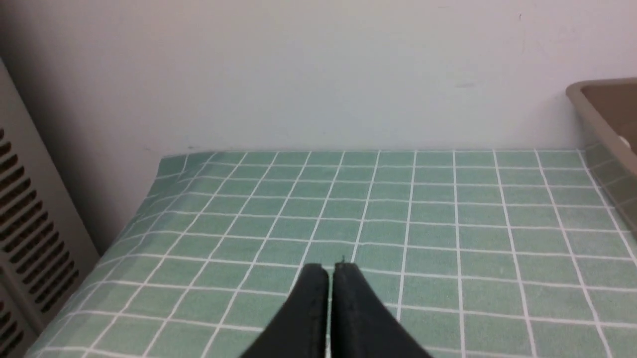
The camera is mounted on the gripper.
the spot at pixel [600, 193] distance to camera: 18.0 inches
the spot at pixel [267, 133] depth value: 24.0 inches
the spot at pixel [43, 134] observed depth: 27.0 inches
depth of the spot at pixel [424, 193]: 19.4 inches
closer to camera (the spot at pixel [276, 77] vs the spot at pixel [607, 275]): the spot at pixel [607, 275]
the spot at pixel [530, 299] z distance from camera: 13.9 inches
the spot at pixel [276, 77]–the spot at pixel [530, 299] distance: 14.8 inches
